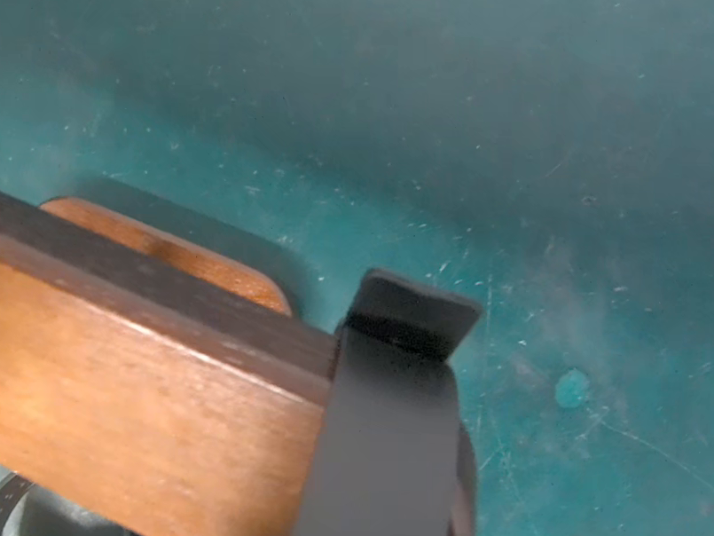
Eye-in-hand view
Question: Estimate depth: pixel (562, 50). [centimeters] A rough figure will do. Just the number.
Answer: 27

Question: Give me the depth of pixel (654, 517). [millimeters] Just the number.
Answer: 245

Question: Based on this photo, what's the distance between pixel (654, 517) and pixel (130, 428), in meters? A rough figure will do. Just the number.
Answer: 0.22

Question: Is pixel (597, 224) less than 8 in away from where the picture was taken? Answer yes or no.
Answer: No.

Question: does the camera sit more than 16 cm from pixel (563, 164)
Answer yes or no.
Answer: Yes.

